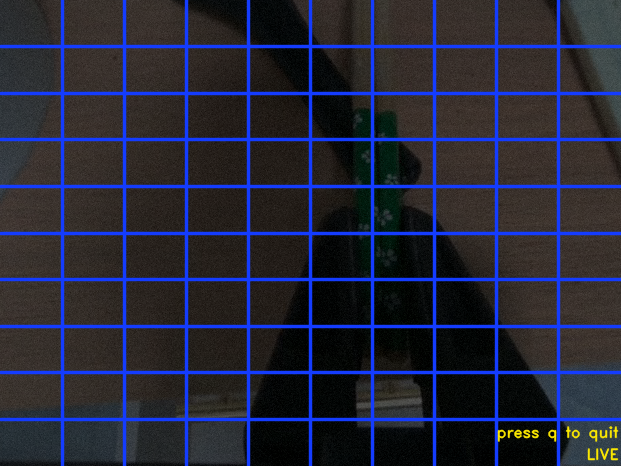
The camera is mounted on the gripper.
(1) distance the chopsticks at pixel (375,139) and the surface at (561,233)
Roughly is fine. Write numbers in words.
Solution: eight centimetres
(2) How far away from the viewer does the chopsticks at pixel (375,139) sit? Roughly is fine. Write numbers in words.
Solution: fourteen centimetres
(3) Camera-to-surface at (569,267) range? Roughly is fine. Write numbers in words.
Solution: fifteen centimetres
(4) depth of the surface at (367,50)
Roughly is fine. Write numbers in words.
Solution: sixteen centimetres
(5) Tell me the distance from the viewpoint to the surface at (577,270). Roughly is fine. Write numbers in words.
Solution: fifteen centimetres
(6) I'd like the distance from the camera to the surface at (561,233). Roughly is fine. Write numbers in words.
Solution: fifteen centimetres
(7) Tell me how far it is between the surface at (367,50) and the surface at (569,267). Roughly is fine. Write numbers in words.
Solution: eleven centimetres
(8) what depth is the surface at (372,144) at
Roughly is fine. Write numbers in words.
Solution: fourteen centimetres
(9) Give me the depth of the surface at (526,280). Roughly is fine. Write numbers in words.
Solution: fifteen centimetres
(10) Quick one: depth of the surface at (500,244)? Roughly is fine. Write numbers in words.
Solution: sixteen centimetres
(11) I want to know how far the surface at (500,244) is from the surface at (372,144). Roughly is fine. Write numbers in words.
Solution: six centimetres
